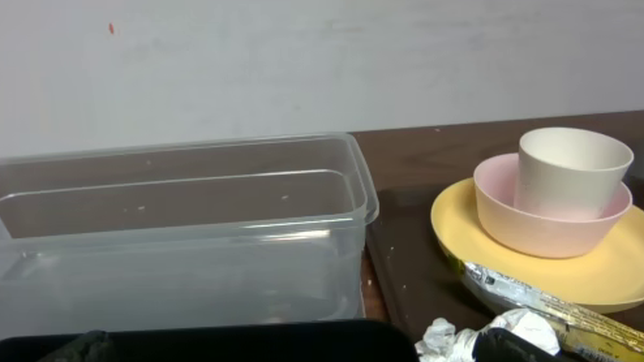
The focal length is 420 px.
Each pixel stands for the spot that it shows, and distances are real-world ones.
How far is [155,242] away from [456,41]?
1.571ft

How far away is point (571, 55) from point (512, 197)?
0.323m

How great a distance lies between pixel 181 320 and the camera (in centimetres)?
27.9

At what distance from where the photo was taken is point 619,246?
0.360 meters

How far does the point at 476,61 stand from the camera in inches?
23.07

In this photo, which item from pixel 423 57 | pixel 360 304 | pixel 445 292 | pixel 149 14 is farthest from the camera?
pixel 423 57

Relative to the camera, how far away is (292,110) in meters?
0.588

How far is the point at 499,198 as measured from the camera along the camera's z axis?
1.276 ft

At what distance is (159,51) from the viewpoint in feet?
1.743

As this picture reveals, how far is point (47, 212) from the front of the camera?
354 millimetres

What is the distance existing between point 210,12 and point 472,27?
33.2 centimetres

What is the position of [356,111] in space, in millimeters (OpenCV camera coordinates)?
(47, -96, 600)

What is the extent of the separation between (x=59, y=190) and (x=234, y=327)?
21.3 cm

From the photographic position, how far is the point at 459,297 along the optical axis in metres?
0.320

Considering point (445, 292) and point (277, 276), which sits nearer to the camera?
point (277, 276)

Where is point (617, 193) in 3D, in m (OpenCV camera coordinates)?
(0.232, 0.010, 0.347)

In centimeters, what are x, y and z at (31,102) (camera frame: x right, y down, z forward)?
(-38.6, -10.5, 54.1)

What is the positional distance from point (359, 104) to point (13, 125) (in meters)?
0.475

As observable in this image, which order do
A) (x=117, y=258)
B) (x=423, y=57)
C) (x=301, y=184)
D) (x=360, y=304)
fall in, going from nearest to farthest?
(x=117, y=258)
(x=360, y=304)
(x=301, y=184)
(x=423, y=57)

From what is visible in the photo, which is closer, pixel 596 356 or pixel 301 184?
pixel 596 356

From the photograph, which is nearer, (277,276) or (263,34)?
(277,276)

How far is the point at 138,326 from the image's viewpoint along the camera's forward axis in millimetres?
278

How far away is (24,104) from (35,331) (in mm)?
393
